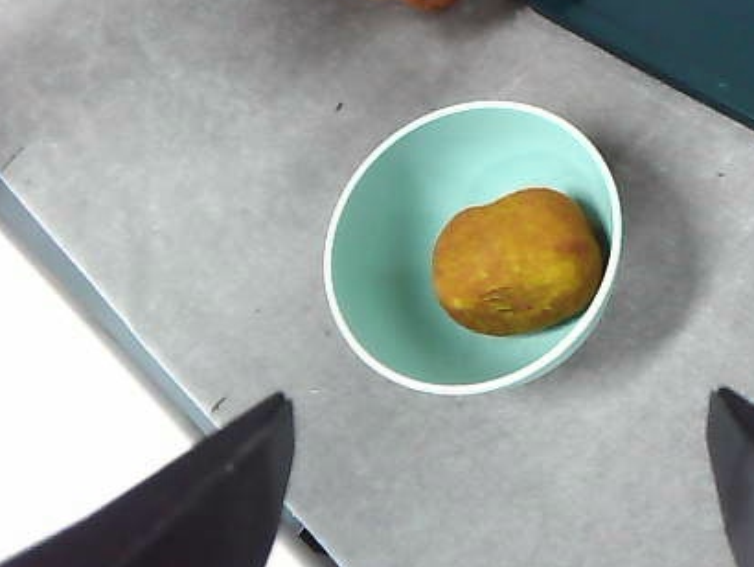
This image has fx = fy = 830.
Is the orange-brown fruit more than 5 in wide, edge to edge?

no

Say the depth of the orange-brown fruit. In inches, please.

12.5

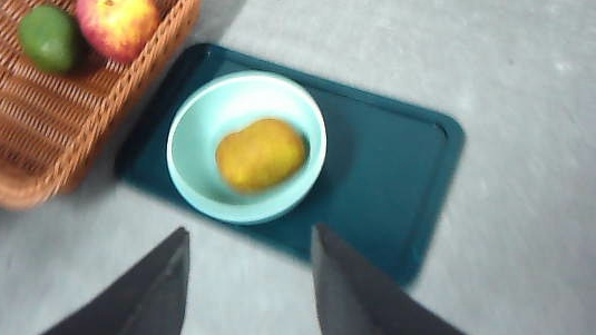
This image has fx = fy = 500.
Is the brownish-yellow fruit @ 257,156 more than 1 in wide, edge to edge?

yes

Say the depth of the dark tray. In inches, please.

15.7

